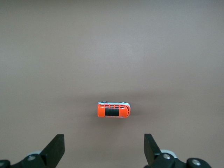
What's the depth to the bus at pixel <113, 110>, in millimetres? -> 481
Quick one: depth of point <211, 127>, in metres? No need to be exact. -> 0.53
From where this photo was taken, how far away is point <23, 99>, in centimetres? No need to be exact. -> 55
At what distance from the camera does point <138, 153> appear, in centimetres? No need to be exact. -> 55
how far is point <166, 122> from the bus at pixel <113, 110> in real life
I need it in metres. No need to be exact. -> 0.22
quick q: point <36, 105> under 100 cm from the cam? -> yes
